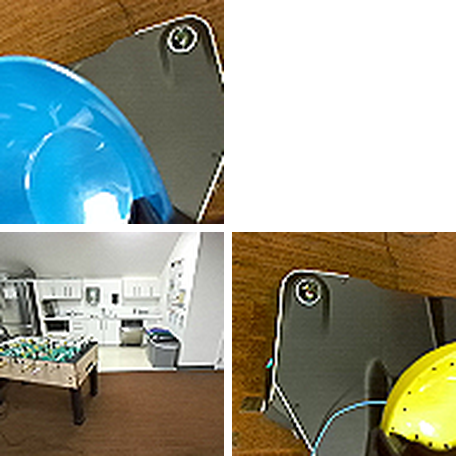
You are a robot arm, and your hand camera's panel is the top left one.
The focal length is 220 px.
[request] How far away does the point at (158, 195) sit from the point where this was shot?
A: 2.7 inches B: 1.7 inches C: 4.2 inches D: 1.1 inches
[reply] C
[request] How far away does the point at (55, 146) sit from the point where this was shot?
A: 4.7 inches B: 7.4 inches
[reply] B
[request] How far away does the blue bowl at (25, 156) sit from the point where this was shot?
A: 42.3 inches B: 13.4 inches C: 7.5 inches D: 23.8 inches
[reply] C
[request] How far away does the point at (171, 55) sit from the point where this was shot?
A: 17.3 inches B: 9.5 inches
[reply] A
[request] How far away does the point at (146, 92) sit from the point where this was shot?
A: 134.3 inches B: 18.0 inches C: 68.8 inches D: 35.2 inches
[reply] B
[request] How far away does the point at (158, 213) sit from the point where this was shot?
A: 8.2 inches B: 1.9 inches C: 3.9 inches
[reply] C
